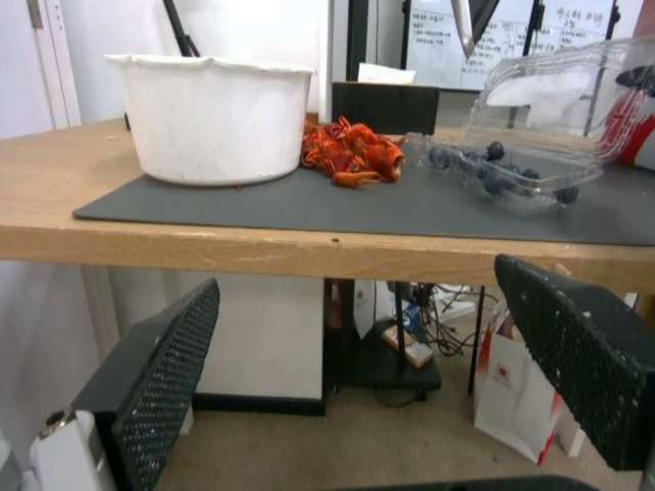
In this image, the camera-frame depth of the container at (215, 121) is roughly 30.8 cm.
